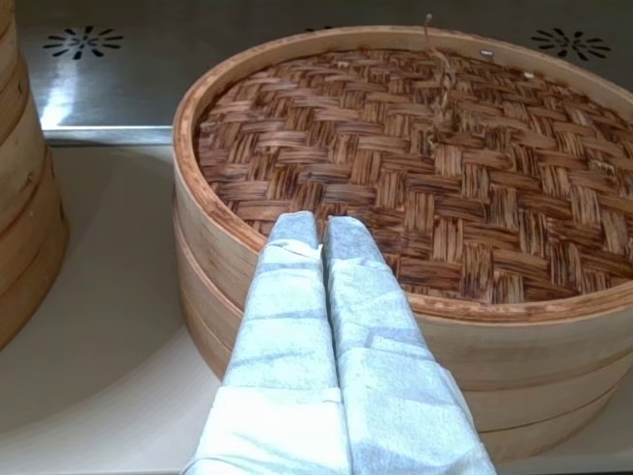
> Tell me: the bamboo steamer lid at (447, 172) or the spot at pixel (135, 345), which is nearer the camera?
the bamboo steamer lid at (447, 172)
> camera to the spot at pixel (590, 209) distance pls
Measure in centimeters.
29.7 centimeters
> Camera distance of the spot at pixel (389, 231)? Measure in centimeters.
27.7 centimeters
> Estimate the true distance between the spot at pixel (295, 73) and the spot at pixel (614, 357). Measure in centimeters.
23.0 centimeters
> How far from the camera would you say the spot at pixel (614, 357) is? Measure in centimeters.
28.1 centimeters
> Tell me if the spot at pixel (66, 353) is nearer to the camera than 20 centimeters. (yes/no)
no
